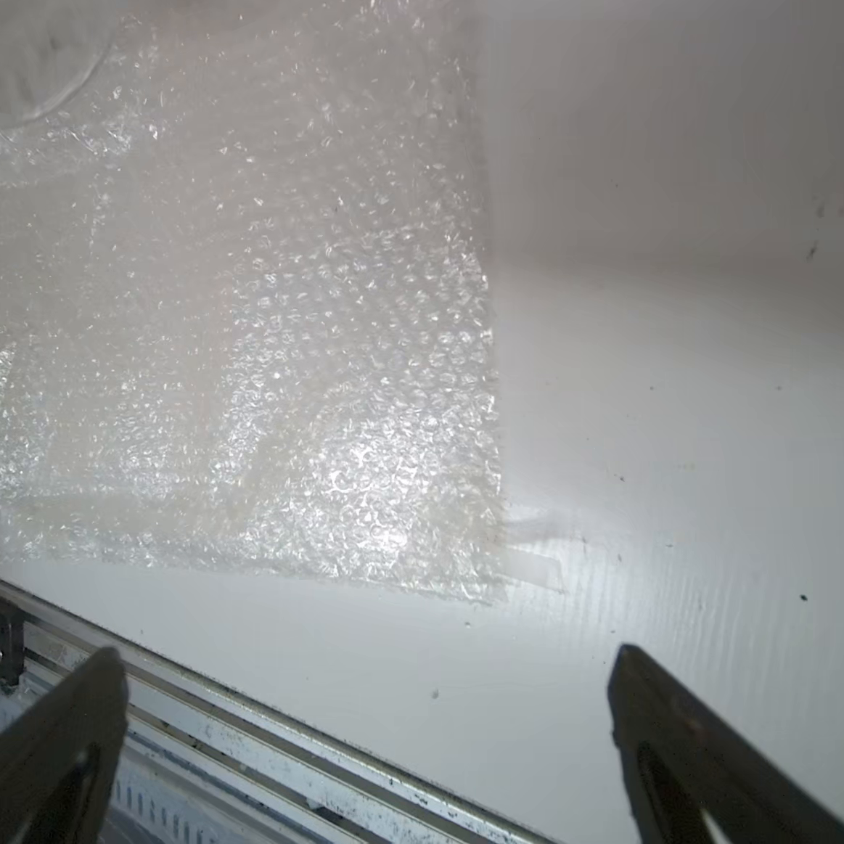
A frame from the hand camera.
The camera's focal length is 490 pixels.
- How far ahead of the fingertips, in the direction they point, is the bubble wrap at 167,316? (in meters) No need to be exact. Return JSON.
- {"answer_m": 0.22}
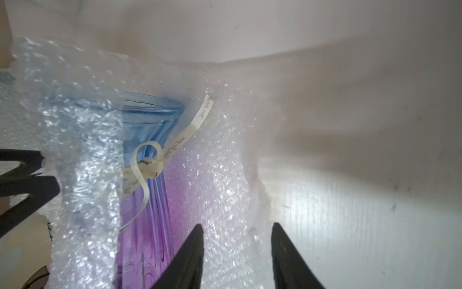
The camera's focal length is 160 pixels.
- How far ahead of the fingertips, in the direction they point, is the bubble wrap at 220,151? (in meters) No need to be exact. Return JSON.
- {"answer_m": 0.07}
